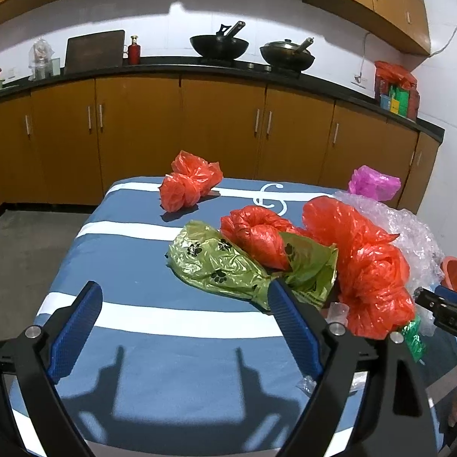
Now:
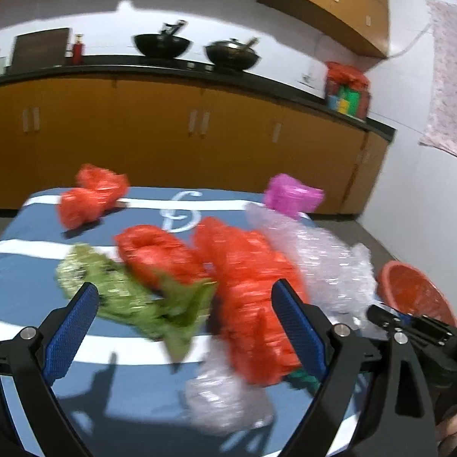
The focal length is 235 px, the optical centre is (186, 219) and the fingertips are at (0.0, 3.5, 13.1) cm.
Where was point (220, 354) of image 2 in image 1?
[341, 317]
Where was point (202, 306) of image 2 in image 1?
[333, 269]
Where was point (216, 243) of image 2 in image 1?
[333, 216]
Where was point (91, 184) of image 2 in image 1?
[188, 170]
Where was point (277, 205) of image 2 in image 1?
[362, 193]
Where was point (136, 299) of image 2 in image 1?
[256, 273]
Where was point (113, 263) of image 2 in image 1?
[226, 240]
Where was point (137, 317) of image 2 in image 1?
[258, 290]
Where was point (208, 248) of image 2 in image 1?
[319, 224]
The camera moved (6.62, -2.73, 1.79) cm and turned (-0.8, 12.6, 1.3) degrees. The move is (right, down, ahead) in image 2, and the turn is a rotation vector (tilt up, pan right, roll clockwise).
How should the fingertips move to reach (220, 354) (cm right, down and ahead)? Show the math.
In image 1: (341, 317)
Lens distortion: too large to triangulate
Estimated depth ~ 15.7 cm
Right of the camera ~ 2.7 cm
Down from the camera ~ 10.3 cm
From the fingertips = (right, down, depth) - fingertips = (2.7, 10.3, 15.7) - (0.0, 3.5, 13.1) = (2.7, 6.8, 2.6) cm
Between the fingers? no
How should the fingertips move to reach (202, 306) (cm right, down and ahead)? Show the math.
In image 1: (333, 269)
Lens distortion: too large to triangulate
Estimated depth ~ 15.7 cm
Right of the camera ~ 1.1 cm
Down from the camera ~ 6.1 cm
From the fingertips = (right, down, depth) - fingertips = (1.1, 6.1, 15.7) - (0.0, 3.5, 13.1) = (1.1, 2.6, 2.6) cm
Between the fingers? no
